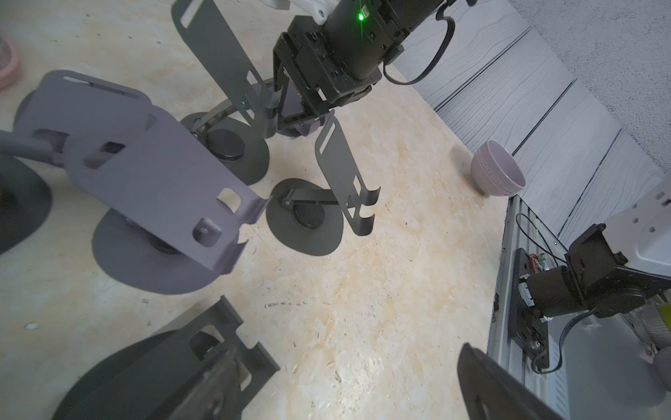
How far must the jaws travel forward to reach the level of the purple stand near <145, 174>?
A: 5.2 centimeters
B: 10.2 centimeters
A: 5.2 centimeters

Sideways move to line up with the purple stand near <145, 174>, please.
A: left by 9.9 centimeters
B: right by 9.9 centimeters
A: left by 9.9 centimeters

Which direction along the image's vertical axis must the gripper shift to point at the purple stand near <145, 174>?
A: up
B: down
A: up

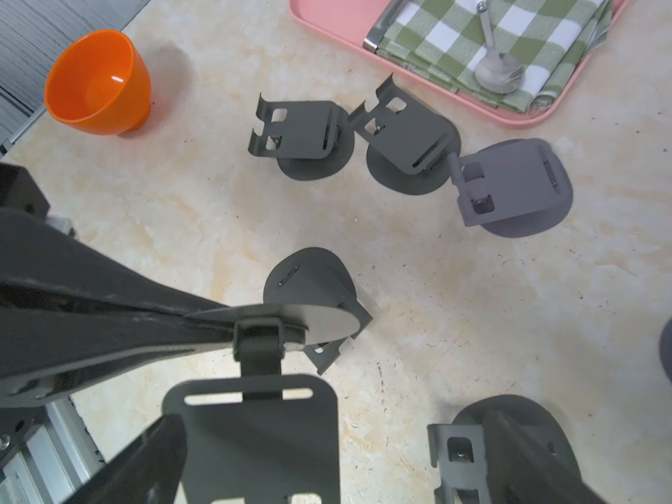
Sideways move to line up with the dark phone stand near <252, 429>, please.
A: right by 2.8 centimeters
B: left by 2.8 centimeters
B: left by 2.8 centimeters

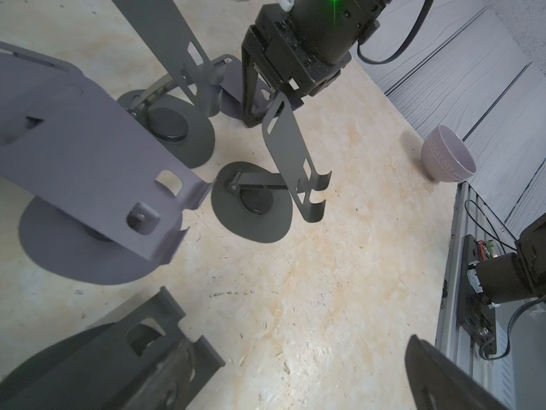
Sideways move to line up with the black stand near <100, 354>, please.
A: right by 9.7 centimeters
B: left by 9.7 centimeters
B: left by 9.7 centimeters

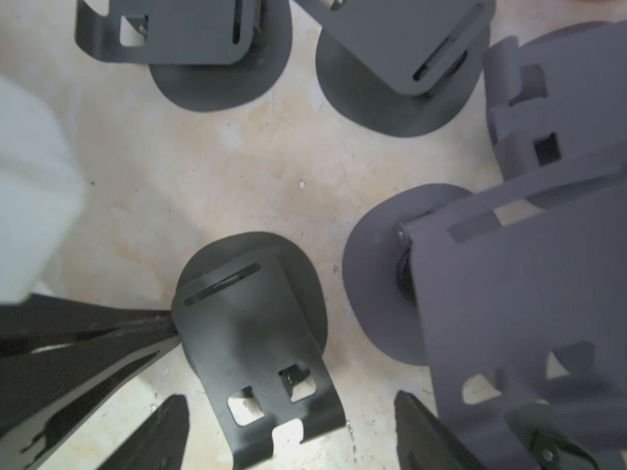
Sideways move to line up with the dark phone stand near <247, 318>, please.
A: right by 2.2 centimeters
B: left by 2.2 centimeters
B: left by 2.2 centimeters

